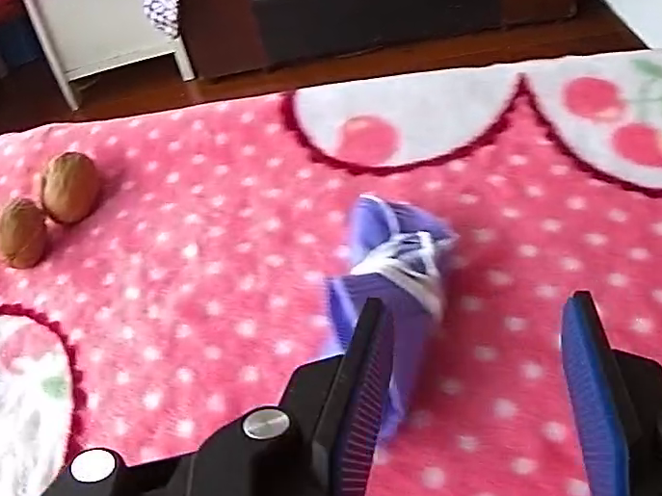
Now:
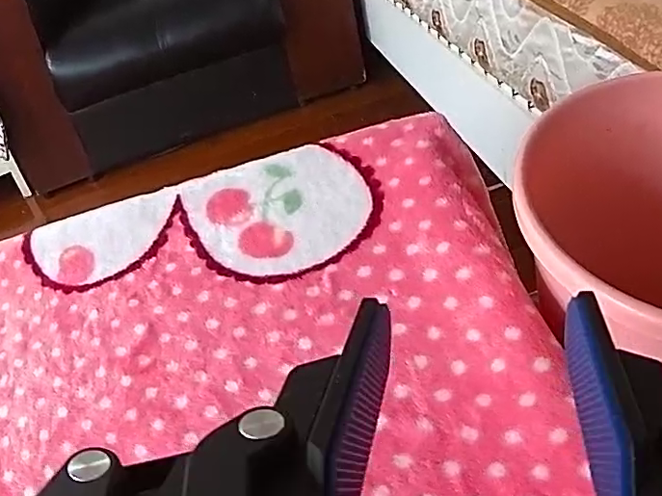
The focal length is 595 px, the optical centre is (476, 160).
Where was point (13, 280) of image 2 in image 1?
[264, 149]
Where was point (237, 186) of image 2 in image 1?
[601, 77]
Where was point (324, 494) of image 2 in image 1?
on the gripper
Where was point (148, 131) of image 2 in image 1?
[337, 30]
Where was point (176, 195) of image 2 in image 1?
[519, 75]
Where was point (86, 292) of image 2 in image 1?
[387, 177]
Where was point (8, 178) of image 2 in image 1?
[170, 59]
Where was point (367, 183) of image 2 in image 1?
out of view
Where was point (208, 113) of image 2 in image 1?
[405, 21]
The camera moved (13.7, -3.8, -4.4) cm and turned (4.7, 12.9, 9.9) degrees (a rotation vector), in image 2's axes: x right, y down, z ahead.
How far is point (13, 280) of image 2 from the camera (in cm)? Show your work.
Match in image 1: (264, 149)
Lens distortion: too large to triangulate
Depth ≈ 29.1 cm
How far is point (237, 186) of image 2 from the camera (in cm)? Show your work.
Match in image 1: (601, 77)
Lens distortion: too large to triangulate
Depth ≈ 34.7 cm
